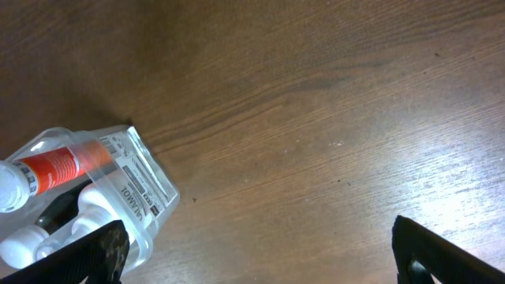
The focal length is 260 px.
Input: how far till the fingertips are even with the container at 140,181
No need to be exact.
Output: approx. 14 centimeters
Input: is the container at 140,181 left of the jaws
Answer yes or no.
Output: yes
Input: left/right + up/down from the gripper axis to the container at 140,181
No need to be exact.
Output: 11 centimeters to the left, then 7 centimeters down
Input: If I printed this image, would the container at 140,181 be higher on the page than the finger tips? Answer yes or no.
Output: yes
